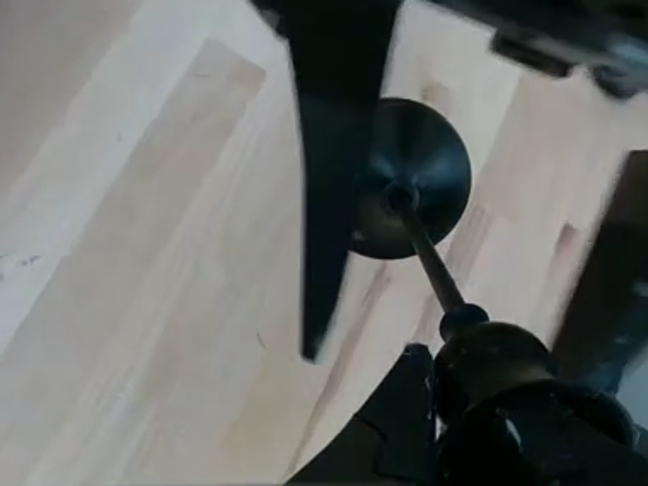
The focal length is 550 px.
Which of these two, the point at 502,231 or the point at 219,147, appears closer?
the point at 219,147

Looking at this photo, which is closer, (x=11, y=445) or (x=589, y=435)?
(x=589, y=435)

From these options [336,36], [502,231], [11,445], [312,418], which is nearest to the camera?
[336,36]

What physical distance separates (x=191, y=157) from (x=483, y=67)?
267mm

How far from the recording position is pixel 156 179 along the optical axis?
0.39 metres

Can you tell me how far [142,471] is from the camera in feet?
1.14

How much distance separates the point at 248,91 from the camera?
0.41 metres

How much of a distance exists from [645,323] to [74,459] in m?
0.33

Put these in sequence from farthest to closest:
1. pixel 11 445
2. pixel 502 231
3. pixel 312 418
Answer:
pixel 502 231 → pixel 312 418 → pixel 11 445

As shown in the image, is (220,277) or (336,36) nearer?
(336,36)

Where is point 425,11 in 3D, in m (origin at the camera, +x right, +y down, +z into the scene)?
(0.088, -0.200, 0.476)

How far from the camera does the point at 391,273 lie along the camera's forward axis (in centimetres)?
42.3

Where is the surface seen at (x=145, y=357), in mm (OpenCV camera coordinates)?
(-112, 73, 362)

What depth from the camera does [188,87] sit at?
15.87 inches

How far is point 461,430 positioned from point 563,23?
0.262 ft

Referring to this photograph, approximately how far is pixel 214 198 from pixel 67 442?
0.18 m

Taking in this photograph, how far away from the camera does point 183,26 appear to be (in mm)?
410

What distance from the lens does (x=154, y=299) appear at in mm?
370

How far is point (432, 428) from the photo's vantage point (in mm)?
71

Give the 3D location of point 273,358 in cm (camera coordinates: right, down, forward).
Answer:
(-3.4, 8.0, 38.5)

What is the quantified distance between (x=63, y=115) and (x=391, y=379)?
0.35 meters

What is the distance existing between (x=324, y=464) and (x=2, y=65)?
0.39 m

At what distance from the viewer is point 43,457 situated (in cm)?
33.5
